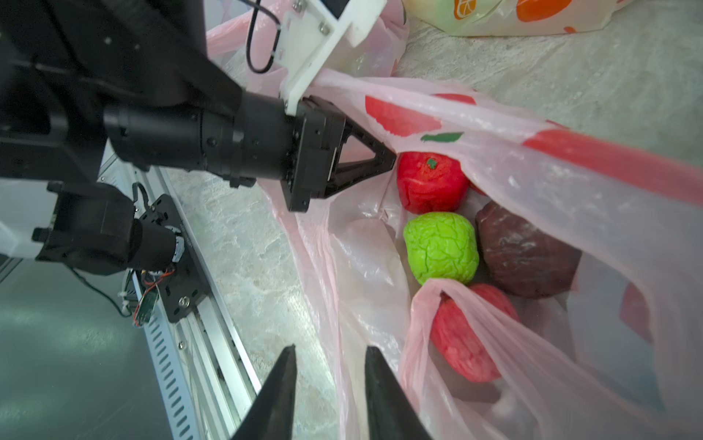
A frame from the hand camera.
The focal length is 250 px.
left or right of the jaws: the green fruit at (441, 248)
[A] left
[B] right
[B] right
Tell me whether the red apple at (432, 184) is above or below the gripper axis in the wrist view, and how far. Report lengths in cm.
Up: 1.7 centimeters
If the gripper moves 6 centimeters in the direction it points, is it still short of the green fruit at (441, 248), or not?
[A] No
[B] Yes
[B] Yes
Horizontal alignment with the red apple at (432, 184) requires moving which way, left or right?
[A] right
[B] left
[A] right
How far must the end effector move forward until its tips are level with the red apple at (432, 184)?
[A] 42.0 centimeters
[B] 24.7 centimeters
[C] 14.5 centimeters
[C] 14.5 centimeters
